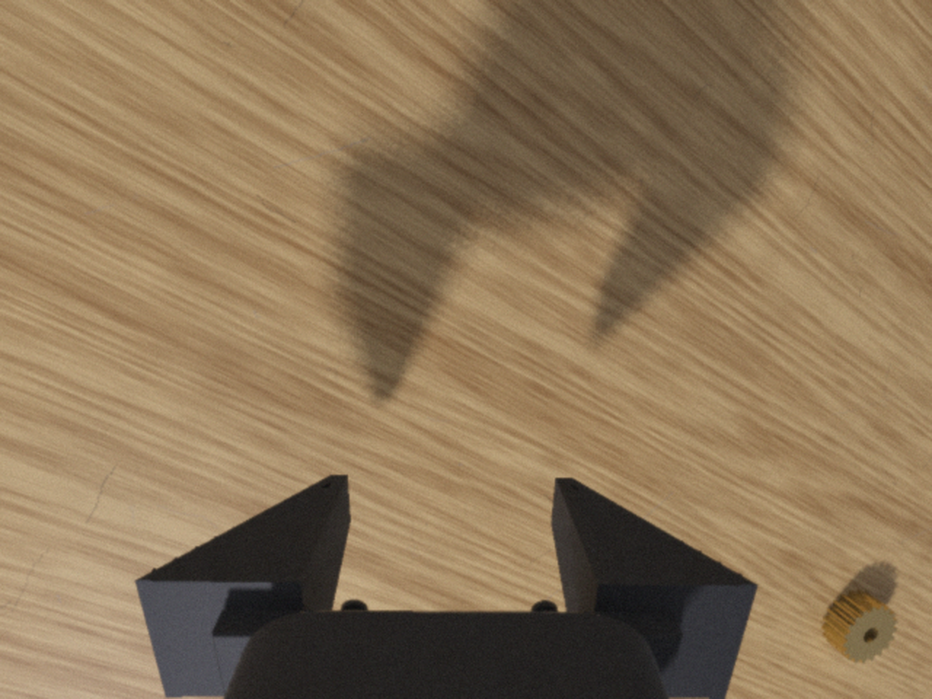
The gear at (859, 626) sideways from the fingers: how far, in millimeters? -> 166 millimeters to the right
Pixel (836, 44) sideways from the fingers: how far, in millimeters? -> 124 millimeters to the right
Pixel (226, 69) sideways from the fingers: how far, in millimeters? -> 56 millimeters to the left
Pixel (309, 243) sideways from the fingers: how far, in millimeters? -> 39 millimeters to the left
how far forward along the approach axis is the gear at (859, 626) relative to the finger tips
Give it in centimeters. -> about 4.1 centimeters
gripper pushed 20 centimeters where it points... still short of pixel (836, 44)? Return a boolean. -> false
